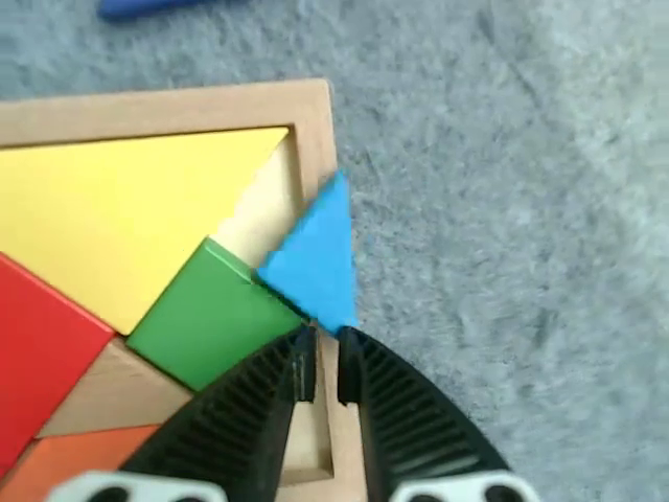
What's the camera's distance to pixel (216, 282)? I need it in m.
0.124m.

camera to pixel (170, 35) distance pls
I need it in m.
0.119m.

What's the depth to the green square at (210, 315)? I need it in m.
0.126m.

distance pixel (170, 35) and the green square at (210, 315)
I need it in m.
0.072m.

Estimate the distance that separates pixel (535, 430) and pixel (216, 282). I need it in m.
0.111m.

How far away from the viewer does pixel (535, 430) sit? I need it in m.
0.153m.

